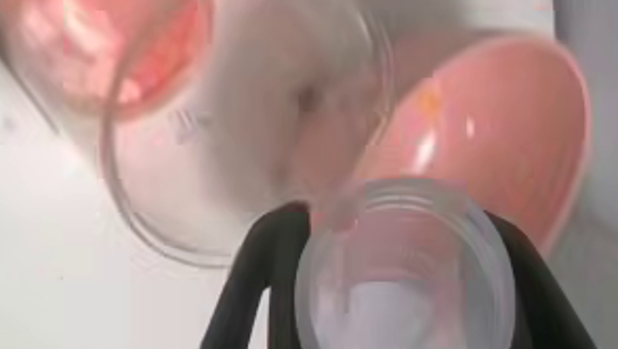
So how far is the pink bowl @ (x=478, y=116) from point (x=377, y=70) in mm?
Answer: Roughly 85 millimetres.
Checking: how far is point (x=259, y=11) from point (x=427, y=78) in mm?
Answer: Roughly 80 millimetres.
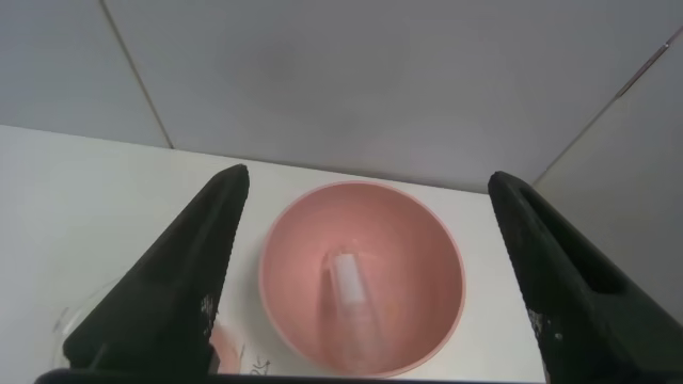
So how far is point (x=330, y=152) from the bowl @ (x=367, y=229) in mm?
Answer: Roughly 98 millimetres.
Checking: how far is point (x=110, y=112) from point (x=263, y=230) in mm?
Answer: Roughly 199 millimetres.
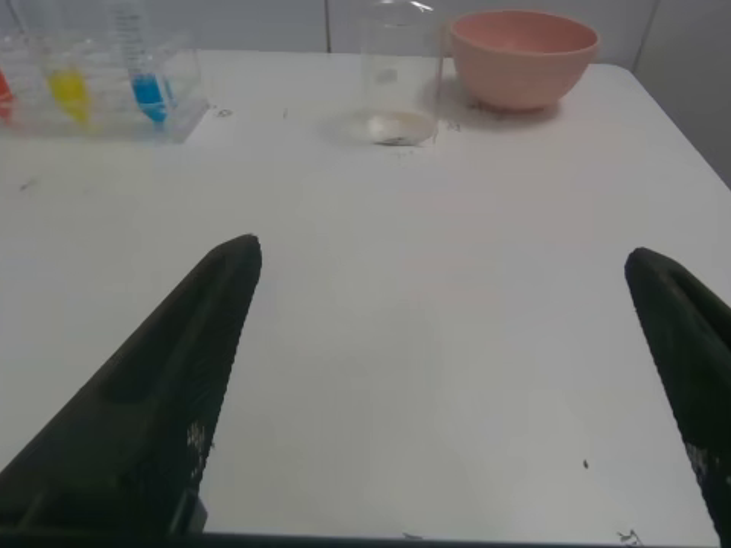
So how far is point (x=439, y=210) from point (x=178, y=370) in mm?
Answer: Roughly 316 millimetres.
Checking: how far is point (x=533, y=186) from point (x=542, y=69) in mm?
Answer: Roughly 122 millimetres.
